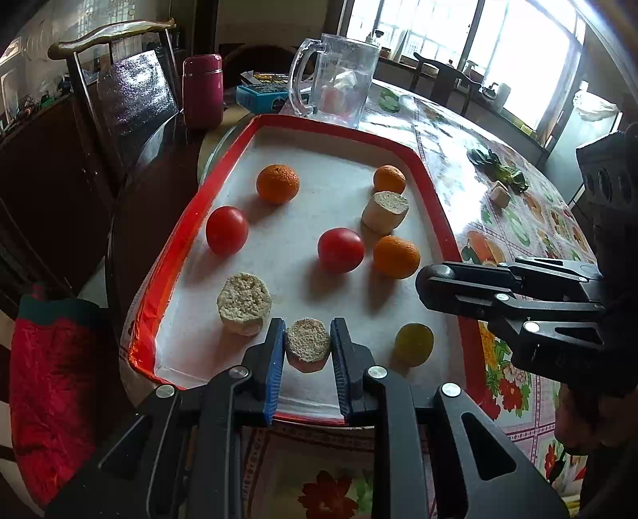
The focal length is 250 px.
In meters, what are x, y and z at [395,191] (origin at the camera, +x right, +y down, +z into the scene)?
(0.090, -0.071, 0.230)

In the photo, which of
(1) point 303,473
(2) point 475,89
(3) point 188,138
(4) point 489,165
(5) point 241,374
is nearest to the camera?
(5) point 241,374

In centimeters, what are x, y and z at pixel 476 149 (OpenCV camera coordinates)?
(37.0, -24.5, 40.0)

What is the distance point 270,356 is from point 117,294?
170mm

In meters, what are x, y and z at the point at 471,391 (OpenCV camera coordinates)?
(0.107, 0.084, 0.116)

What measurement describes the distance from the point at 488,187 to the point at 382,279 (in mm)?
348

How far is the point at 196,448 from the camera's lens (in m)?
0.04

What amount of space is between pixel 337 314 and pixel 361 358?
0.07 meters

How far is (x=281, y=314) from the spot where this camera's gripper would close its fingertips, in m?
0.03

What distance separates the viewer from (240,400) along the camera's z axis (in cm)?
6.9

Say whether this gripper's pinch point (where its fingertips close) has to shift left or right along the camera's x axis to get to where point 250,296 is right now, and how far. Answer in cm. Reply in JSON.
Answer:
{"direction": "left", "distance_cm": 2.7}

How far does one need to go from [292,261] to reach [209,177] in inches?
3.66

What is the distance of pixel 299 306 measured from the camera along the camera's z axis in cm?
15.6

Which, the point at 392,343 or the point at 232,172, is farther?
the point at 232,172

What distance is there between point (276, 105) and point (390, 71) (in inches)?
53.36

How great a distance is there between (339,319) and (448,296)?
60 millimetres

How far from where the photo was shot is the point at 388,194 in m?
0.20

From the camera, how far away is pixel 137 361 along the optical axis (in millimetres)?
93

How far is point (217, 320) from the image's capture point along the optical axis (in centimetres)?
13.9

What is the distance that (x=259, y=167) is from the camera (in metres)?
0.24

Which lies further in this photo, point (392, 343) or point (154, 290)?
point (392, 343)

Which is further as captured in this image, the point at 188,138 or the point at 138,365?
the point at 188,138

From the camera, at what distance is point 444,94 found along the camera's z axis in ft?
3.50

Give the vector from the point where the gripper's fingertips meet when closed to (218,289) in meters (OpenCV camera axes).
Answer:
(-0.057, -0.017, 0.021)

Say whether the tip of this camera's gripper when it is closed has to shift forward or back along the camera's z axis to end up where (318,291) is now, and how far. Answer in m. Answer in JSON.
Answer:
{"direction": "forward", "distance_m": 0.034}

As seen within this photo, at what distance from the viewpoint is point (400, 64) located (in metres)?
1.08

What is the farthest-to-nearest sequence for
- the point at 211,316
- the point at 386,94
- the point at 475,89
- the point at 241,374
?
the point at 475,89 > the point at 386,94 > the point at 211,316 > the point at 241,374
